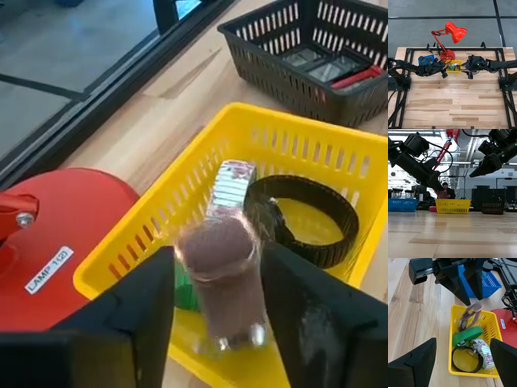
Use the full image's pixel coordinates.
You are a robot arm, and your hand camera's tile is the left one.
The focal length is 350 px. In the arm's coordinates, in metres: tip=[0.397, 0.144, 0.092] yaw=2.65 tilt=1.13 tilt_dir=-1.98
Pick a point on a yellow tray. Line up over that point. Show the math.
Yellow tray: pixel (382, 162)
Spot straight below the gripper: (224, 268)
Error right in the picture: about 0.089 m
Error up in the picture: about 0.084 m
Picture right, in the arm's axes = (cos(yaw), sin(yaw)) = (cos(2.65), sin(2.65)) = (-0.882, 0.472)
Picture up, in the arm's axes = (-sin(yaw), cos(yaw)) = (-0.472, -0.882)
Move = error right * picture right + error up * picture up = 0.089 * (-0.882, 0.472) + 0.084 * (-0.472, -0.882) = (-0.118, -0.032) m
New position = tip + move = (0.397, 0.144) + (-0.118, -0.032) = (0.279, 0.112) m
Distance to move = sqrt((-0.118)^2 + (-0.032)^2) = 0.122 m
Lined up already (within 0.02 m)? 0.122 >= 0.02, so no
